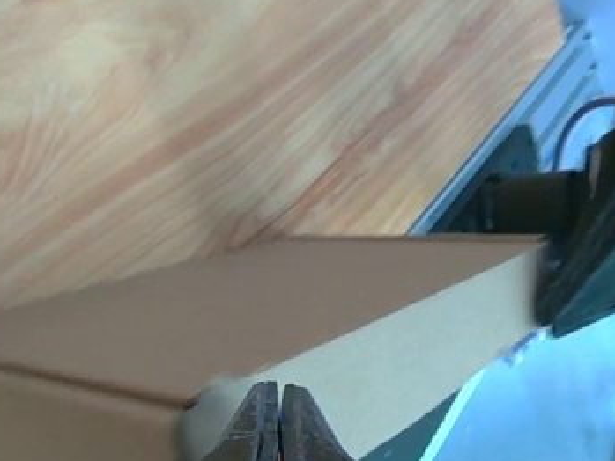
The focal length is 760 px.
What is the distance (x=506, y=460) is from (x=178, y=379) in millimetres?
463

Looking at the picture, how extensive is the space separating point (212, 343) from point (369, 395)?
0.041 meters

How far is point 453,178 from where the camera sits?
1.730ft

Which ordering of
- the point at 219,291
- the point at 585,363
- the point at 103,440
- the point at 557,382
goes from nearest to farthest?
the point at 103,440 → the point at 219,291 → the point at 557,382 → the point at 585,363

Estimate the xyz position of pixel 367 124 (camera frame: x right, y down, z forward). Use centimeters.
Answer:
(3.4, -6.0, 44.4)

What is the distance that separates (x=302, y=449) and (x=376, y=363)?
89mm

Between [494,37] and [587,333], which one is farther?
[587,333]

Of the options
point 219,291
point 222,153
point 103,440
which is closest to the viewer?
point 103,440

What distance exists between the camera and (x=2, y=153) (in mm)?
262

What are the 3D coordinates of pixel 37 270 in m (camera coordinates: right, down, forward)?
(-0.096, 0.014, 0.269)

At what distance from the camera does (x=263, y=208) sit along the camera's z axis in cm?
36.9

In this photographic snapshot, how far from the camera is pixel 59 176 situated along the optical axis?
279mm

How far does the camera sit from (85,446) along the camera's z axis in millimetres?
158

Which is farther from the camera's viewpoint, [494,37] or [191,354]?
[494,37]

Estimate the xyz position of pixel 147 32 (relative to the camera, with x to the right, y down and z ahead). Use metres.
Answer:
(-0.066, -0.080, 0.319)

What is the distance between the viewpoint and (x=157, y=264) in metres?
0.314

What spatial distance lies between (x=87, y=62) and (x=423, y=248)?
0.479 feet

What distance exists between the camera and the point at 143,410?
5.71 inches

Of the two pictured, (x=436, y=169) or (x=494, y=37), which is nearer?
(x=436, y=169)

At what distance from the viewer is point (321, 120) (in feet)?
1.348

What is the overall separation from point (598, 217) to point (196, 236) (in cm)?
16.2

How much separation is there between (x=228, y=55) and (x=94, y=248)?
4.68 inches

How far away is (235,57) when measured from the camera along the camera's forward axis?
0.360m
